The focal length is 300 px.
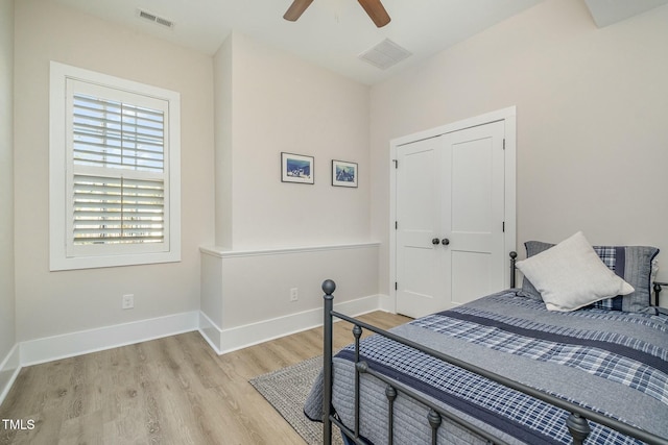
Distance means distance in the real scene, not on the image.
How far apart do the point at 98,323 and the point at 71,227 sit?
2.85 ft

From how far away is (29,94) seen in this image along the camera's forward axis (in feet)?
7.73

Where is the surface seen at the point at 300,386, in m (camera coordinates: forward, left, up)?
(2.07, 0.23, -1.13)

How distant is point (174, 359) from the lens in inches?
96.9

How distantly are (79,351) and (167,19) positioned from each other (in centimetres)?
298

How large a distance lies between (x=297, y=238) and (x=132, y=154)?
1748 mm

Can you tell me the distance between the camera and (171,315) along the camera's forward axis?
298 centimetres

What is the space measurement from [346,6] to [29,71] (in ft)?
8.44

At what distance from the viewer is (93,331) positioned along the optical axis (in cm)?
260

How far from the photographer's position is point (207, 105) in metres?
3.19

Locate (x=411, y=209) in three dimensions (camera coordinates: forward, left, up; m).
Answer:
(3.45, -0.90, 0.14)

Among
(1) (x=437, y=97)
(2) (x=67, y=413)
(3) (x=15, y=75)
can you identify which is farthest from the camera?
(1) (x=437, y=97)

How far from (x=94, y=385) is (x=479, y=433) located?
248 centimetres

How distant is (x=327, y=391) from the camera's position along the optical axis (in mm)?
1301

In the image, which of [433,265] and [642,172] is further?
[433,265]

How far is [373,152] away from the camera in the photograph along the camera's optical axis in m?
3.91

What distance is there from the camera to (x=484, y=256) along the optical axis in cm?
281

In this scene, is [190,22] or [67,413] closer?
[67,413]

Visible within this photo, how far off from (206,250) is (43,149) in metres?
1.49

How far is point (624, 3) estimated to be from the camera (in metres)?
1.92

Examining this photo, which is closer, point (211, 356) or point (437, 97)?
point (211, 356)

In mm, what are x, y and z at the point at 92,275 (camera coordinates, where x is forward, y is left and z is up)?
(2602, 2104, -463)

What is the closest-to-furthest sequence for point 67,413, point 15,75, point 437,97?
point 67,413, point 15,75, point 437,97
